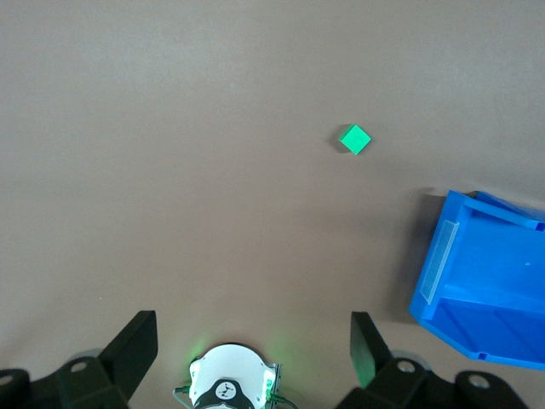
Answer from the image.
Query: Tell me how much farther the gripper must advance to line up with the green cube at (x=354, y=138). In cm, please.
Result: Approx. 37.9 centimeters
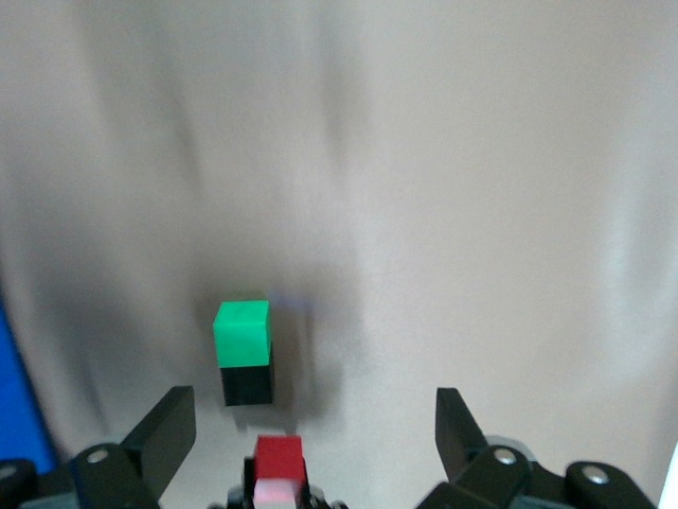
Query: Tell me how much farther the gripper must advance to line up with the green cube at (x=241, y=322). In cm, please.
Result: Approx. 8.7 centimeters
